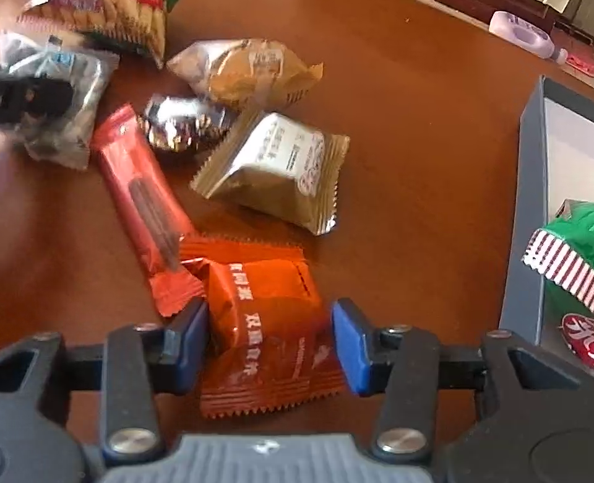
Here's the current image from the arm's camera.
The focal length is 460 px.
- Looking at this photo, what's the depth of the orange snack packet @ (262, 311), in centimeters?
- 12.3 cm.
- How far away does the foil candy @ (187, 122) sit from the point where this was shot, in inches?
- 8.9 in.
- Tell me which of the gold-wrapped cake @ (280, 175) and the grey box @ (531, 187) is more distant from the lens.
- The grey box.
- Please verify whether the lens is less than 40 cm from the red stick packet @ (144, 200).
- Yep.
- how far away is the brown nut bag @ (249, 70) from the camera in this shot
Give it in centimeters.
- 22.2 cm.
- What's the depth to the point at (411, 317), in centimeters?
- 19.7 cm.
